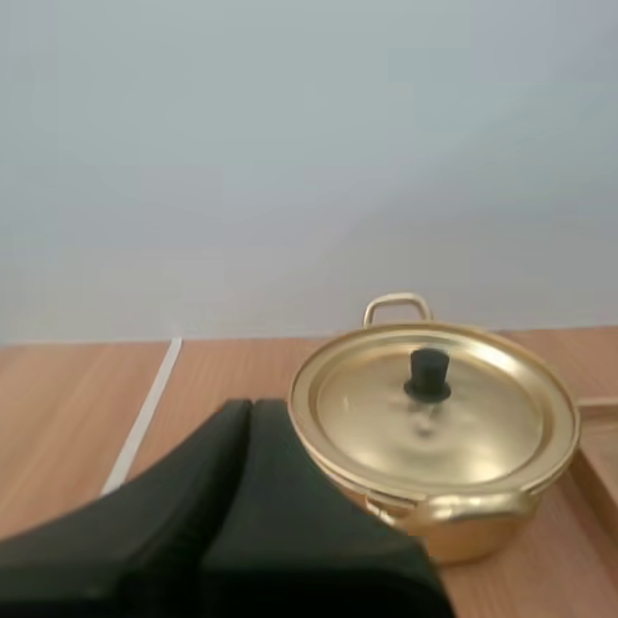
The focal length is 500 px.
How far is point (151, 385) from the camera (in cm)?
45.1
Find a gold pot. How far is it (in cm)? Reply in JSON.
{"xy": [440, 424], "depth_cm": 28.1}
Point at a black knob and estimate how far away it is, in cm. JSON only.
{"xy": [426, 385], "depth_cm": 29.5}
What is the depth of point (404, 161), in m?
0.44
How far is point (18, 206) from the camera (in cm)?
45.6
